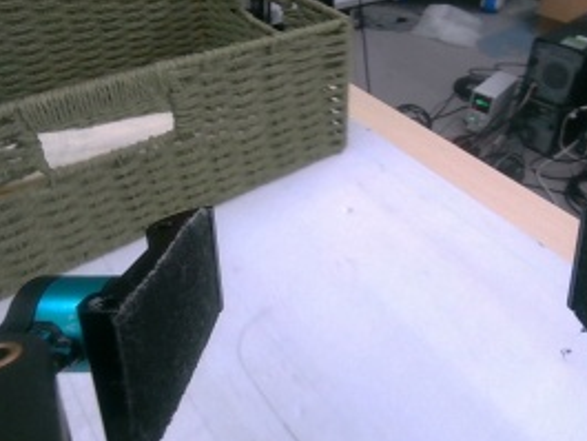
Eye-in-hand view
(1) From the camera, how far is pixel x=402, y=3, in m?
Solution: Approximately 2.663 m.
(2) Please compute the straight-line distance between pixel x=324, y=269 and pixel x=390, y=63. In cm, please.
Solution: Straight line: 196.8 cm.
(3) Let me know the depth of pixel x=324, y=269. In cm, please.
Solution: It's about 33.9 cm away.
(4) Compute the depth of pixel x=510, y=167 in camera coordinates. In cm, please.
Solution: Around 147.3 cm.
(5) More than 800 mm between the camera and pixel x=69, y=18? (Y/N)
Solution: N.
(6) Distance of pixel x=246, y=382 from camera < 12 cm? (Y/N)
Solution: N.
